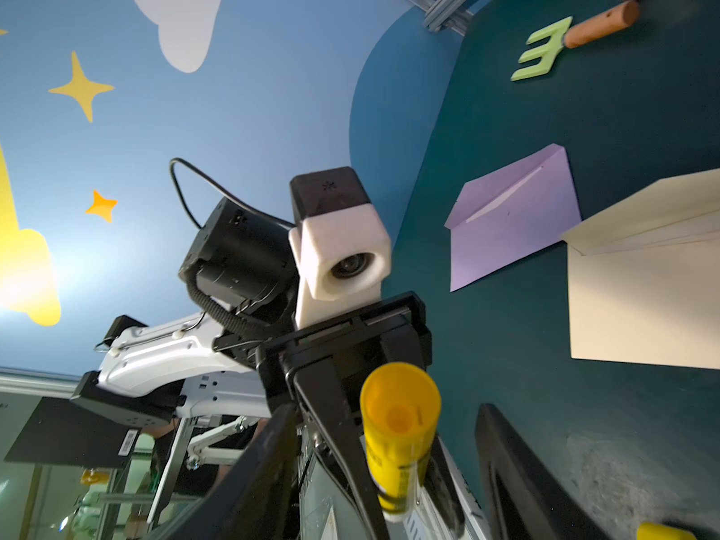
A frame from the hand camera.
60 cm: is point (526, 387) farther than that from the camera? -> no
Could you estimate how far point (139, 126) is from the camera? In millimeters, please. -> around 599 mm
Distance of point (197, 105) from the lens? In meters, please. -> around 0.610 m
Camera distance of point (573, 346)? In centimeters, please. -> around 28.3 cm
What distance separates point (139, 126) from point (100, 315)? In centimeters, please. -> around 37.2 cm
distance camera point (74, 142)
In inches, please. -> around 23.0 in
